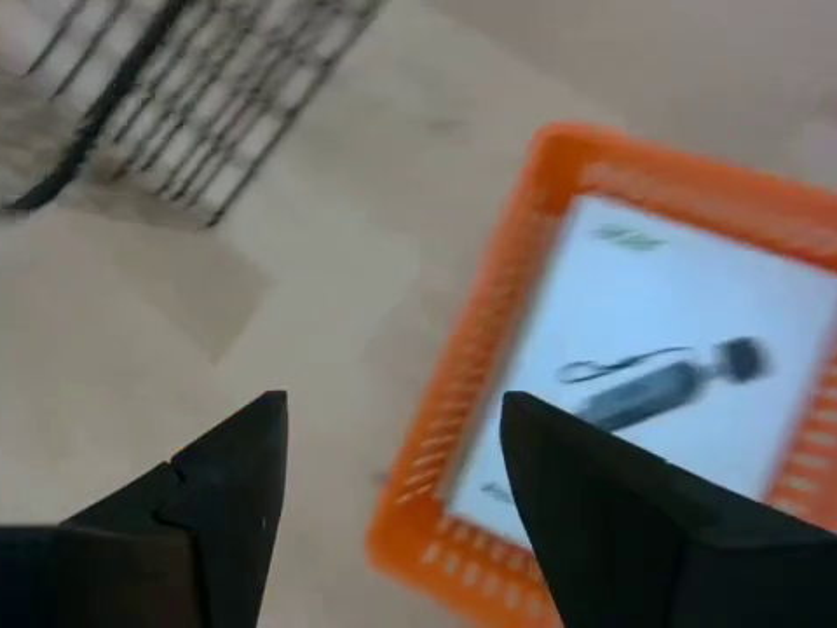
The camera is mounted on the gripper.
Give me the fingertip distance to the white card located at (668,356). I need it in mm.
The white card located at (668,356) is 117 mm away.
